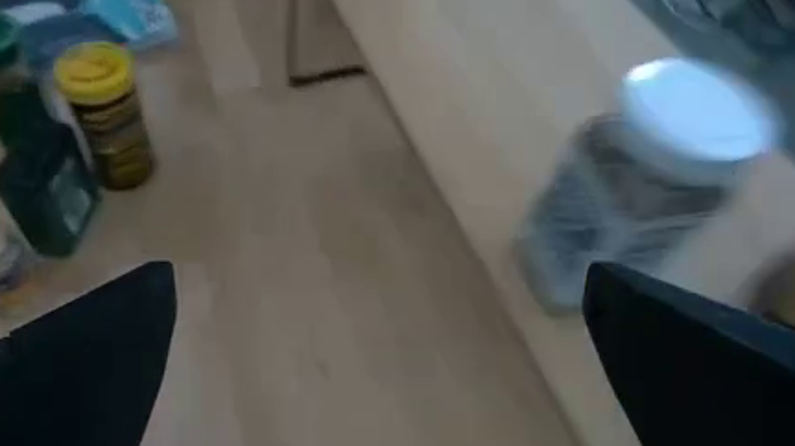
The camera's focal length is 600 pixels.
Q: Check whether the width of the white-lidded jar seen at x=644, y=176 is under 97 mm. True or false?
A: true
Q: What would the white-lidded jar seen at x=644, y=176 measure tip to tip, in mm? Just the number.
A: 115
Q: whats closer to the camera the green-lidded jar seen at x=6, y=87 or the white-lidded jar seen at x=644, y=176
A: white-lidded jar
Q: Quick one: depth of the lid seen at x=698, y=118, in mm? Just the number.
A: 185
Q: Measure the straight-line distance from the lid seen at x=698, y=118 to the white-lidded jar seen at x=644, y=176. (Unit: mm) Just the number.
A: 23
